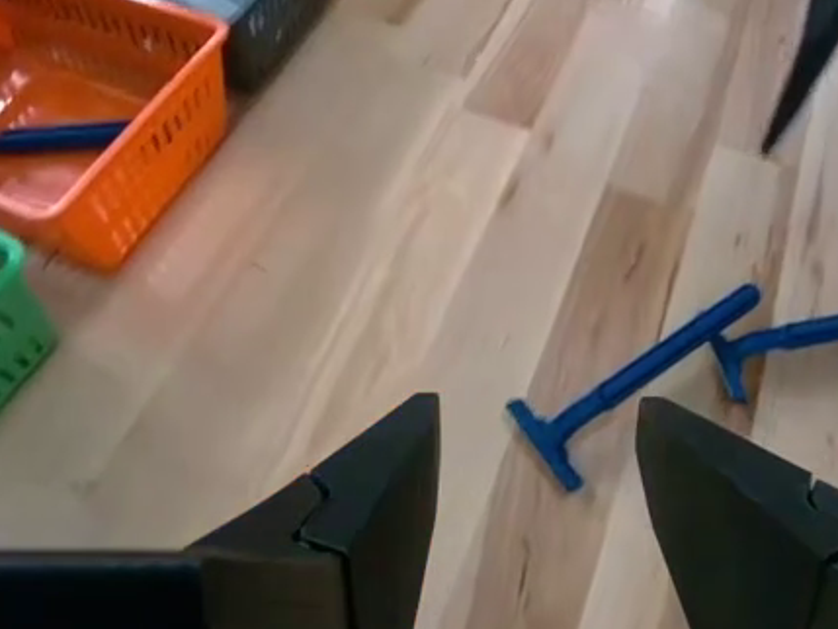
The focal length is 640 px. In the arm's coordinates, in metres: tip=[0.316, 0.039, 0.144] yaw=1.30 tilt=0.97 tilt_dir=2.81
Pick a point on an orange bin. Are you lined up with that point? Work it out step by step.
Orange bin: at (40, 43)
Where the gripper would land if it went straight down: (481, 603)
Error right in the picture: about -0.225 m
Error up in the picture: about 0.247 m
Picture right, in the arm's axes = (cos(yaw), sin(yaw)) = (cos(1.30), sin(1.30)) = (0.267, 0.964)
Picture up, in the arm's axes = (-sin(yaw), cos(yaw)) = (-0.964, 0.267)
Move = error right * picture right + error up * picture up = -0.225 * (0.267, 0.964) + 0.247 * (-0.964, 0.267) = (-0.298, -0.151) m
Goal = tip + move = (0.316, 0.039) + (-0.298, -0.151) = (0.018, -0.112) m
Distance to move = sqrt((-0.298)^2 + (-0.151)^2) = 0.334 m
Lined up (within 0.02 m)? 0.334 >= 0.02, so no
